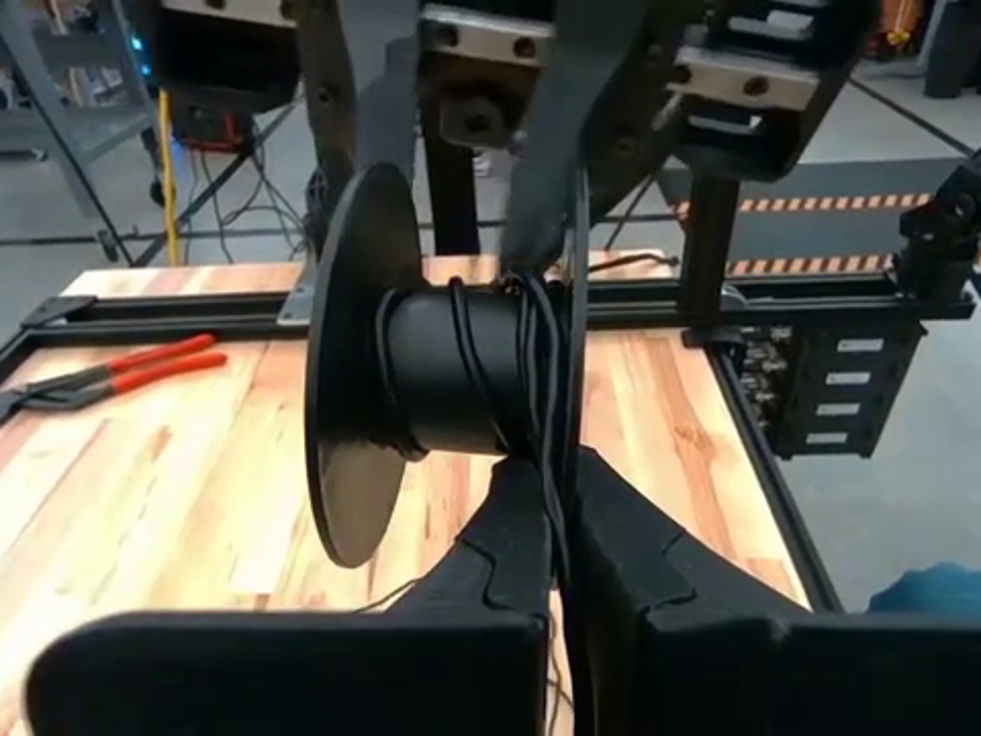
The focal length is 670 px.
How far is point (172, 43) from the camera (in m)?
0.16
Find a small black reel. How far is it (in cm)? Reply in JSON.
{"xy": [426, 364], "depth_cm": 11.8}
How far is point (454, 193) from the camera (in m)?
1.10
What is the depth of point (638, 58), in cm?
13.7
